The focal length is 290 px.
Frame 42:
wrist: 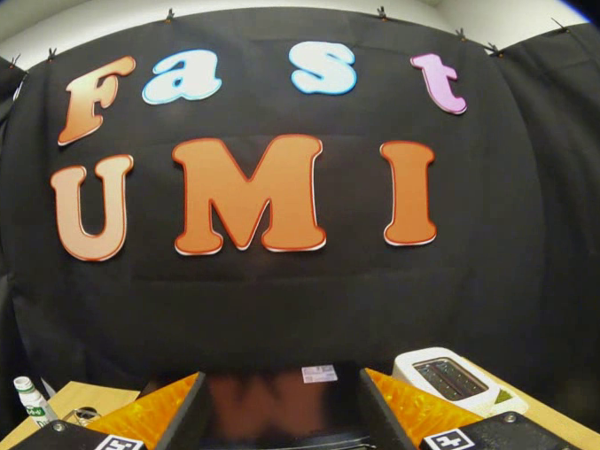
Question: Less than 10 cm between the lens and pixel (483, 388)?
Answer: No

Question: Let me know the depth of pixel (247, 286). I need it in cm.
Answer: 64.5 cm

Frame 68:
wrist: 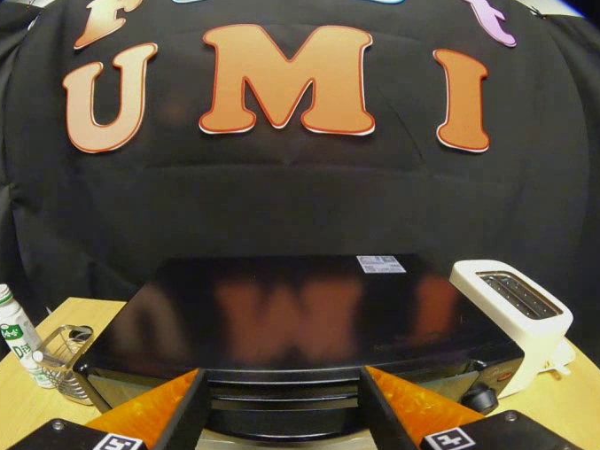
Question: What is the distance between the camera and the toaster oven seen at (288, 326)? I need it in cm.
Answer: 18.3 cm

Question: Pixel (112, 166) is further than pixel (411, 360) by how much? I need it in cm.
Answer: 41.8 cm

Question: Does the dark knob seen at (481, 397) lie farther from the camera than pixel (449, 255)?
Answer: No

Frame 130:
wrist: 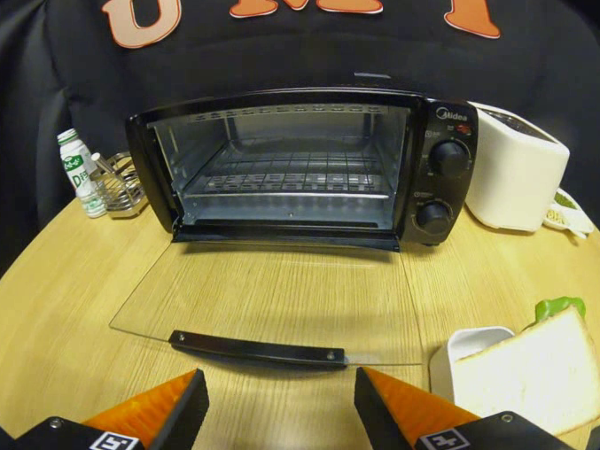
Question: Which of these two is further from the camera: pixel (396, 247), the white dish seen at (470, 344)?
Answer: Pixel (396, 247)

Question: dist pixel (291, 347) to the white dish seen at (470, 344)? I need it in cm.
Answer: 15.3 cm

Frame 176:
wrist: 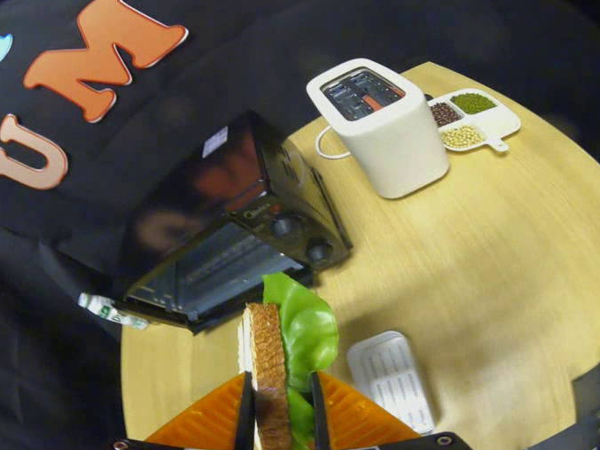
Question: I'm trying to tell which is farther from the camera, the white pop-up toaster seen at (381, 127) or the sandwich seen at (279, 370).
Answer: The white pop-up toaster

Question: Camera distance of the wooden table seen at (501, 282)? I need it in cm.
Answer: 28.0 cm

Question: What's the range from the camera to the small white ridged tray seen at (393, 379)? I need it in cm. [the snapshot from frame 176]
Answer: 26.3 cm

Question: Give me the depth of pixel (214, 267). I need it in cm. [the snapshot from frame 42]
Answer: 64.2 cm

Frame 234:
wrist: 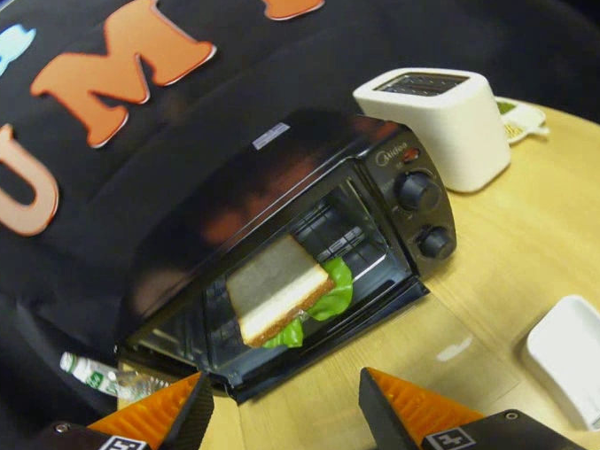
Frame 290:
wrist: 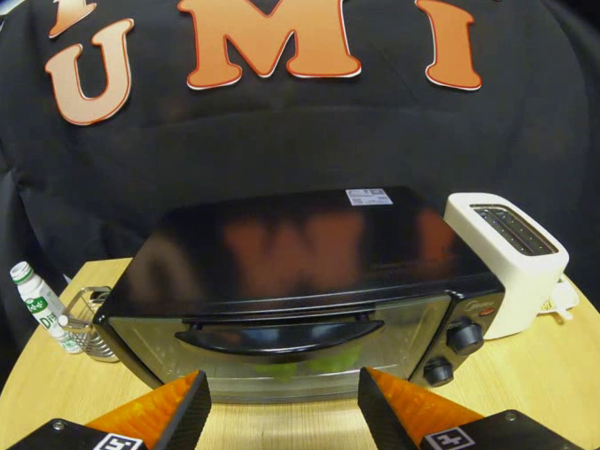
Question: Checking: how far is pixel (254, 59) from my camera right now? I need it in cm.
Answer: 49.4 cm

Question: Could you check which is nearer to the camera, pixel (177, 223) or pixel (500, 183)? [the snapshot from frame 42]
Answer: Pixel (177, 223)

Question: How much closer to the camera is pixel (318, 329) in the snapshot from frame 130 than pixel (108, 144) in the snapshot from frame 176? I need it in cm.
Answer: 38.4 cm

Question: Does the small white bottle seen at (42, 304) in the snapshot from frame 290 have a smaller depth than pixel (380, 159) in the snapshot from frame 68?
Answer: Yes

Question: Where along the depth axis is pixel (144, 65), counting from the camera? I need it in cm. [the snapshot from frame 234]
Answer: 45.1 cm

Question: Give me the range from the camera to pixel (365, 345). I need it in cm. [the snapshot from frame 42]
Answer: 65.9 cm

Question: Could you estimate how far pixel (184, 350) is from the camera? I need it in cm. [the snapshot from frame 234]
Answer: 24.6 cm

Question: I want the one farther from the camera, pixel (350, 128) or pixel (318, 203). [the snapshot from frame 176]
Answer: Pixel (318, 203)

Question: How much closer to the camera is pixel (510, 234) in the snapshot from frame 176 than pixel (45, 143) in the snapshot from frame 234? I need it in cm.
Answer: 14.7 cm

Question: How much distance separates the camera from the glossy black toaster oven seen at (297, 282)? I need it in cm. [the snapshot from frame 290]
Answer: 19.5 cm

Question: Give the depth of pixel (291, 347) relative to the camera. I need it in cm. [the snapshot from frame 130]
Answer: 19.9 cm

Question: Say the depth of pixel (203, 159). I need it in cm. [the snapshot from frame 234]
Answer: 60.3 cm

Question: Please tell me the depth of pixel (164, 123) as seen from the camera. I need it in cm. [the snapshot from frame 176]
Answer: 62.6 cm

